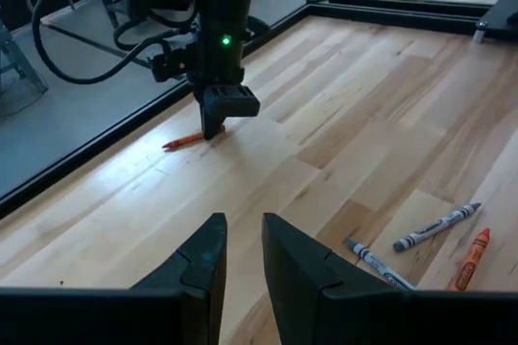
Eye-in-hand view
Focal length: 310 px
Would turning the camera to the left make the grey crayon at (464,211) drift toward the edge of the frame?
yes
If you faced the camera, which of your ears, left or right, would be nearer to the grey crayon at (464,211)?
left
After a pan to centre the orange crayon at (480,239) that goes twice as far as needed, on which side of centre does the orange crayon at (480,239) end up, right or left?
left
